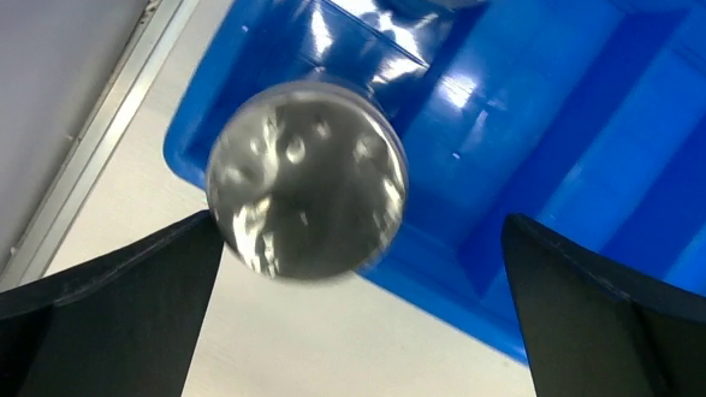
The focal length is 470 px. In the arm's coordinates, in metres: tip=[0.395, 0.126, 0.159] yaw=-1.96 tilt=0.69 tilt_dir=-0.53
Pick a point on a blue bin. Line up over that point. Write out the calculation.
Blue bin: pixel (674, 148)
Going straight down, the gripper lands at: (362, 221)
Error right in the image: about 0.207 m
Error up in the image: about 0.002 m
Image right, in the arm's axes = (cos(yaw), sin(yaw)) = (cos(-1.96), sin(-1.96)) = (-0.379, -0.925)
Image up, in the arm's axes = (-sin(yaw), cos(yaw)) = (0.925, -0.379)
Move = error right * image right + error up * image up = 0.207 * (-0.379, -0.925) + 0.002 * (0.925, -0.379) = (-0.077, -0.192) m
Goal = tip + move = (0.395, 0.126) + (-0.077, -0.192) = (0.318, -0.066) m
Length of the move = sqrt((-0.077)^2 + (-0.192)^2) = 0.207 m
Lined up before the move (within 0.02 m)? 0.207 >= 0.02, so no
